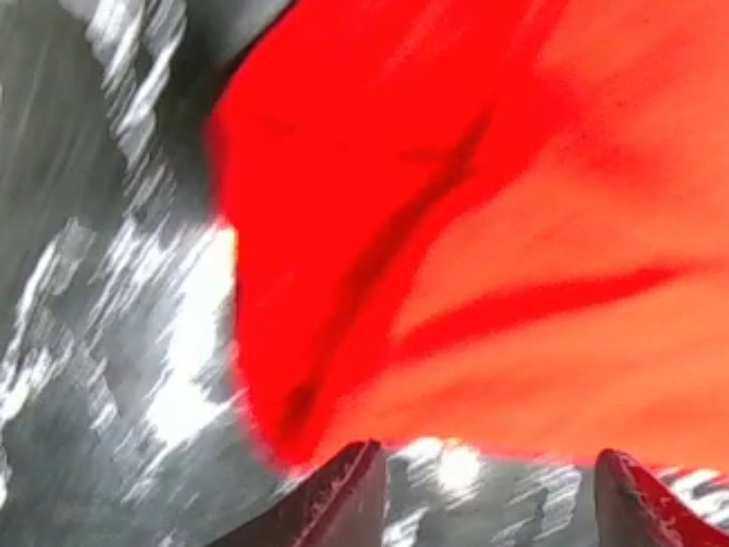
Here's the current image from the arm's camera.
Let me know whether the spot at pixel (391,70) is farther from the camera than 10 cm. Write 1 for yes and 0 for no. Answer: 1
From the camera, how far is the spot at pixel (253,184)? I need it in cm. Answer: 20.5 cm
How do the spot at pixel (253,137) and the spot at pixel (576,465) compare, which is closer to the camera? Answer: the spot at pixel (253,137)
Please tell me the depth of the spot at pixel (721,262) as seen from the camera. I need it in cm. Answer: 24.4 cm
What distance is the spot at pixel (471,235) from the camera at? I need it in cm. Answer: 22.1 cm
